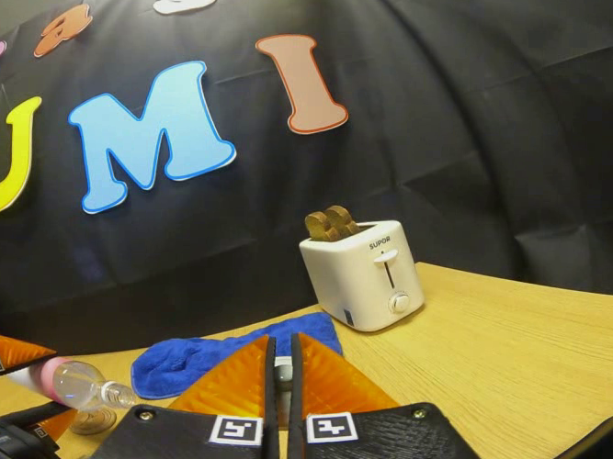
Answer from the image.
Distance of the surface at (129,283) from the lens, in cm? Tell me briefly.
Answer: Seen from the camera, the surface at (129,283) lies at a depth of 44.0 centimeters.
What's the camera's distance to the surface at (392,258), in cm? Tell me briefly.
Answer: The distance from the camera to the surface at (392,258) is 32.2 centimeters.
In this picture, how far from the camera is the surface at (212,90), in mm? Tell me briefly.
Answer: The surface at (212,90) lies at roughly 489 millimeters from the camera.
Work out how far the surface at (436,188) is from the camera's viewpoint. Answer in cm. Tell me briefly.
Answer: The surface at (436,188) appears at a camera distance of 54.4 centimeters.
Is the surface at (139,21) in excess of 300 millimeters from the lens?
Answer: yes
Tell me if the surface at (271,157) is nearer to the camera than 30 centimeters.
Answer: no
